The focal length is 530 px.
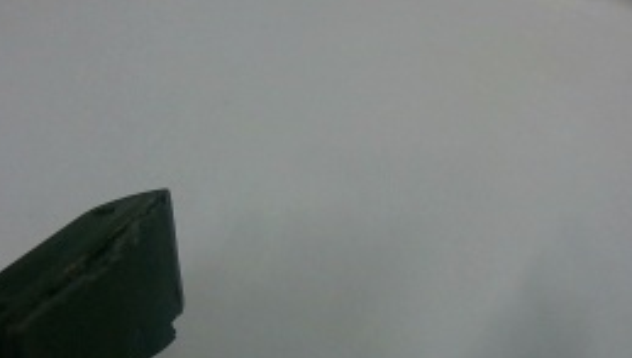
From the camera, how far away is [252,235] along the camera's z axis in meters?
0.161

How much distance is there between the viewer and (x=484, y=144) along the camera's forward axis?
0.592ft

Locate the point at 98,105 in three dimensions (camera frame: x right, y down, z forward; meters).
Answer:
(-0.075, -0.026, 0.198)

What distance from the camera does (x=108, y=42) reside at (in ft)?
0.722

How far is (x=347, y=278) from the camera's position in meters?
0.151

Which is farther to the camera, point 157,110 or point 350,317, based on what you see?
point 157,110

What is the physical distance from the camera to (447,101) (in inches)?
7.66

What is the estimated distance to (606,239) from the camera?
15.5 centimetres

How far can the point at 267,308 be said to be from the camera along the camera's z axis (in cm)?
14.6

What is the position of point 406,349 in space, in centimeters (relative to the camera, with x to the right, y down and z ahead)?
(2.4, 4.5, 13.7)

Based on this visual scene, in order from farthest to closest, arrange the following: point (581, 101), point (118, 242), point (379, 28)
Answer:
point (379, 28) > point (581, 101) > point (118, 242)

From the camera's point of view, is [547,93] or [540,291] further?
[547,93]

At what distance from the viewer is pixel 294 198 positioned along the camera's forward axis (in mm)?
169

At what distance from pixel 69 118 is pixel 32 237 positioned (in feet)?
0.160

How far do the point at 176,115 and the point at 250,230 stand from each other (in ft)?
0.185

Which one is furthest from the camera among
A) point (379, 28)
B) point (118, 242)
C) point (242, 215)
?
point (379, 28)

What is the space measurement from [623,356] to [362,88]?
0.125 meters

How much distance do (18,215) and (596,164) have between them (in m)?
0.186

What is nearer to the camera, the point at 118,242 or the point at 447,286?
the point at 118,242

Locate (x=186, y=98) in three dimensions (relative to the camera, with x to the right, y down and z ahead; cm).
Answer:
(-4.5, -2.9, 19.9)

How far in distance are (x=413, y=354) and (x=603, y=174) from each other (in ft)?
0.311

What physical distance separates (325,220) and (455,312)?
1.88 inches

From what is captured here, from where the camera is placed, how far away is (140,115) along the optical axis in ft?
0.638
